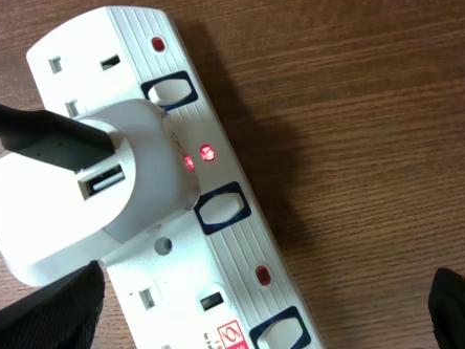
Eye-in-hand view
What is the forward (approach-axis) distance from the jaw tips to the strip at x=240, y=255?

About 3.4 centimetres

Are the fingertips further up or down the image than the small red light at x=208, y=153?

Down

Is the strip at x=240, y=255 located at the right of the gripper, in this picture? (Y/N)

N

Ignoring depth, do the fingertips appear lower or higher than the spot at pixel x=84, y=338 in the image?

Higher

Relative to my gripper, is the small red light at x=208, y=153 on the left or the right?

Left

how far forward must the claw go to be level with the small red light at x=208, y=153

About 5.6 centimetres

